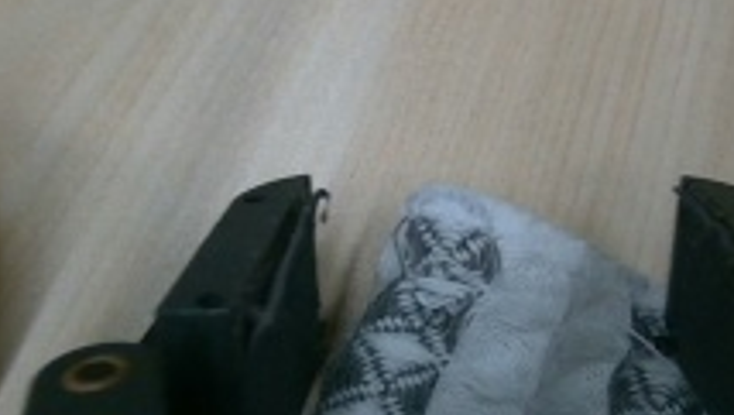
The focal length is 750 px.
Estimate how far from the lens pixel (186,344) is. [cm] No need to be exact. Approximately 7 centimeters.
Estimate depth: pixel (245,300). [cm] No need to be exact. That's 7 centimeters.
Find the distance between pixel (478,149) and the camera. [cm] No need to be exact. It's roughly 12 centimeters from the lens.
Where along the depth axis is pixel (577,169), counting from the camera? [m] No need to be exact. Looks like 0.12 meters.
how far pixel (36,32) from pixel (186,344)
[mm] Roughly 83 millimeters.
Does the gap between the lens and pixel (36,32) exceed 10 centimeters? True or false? true
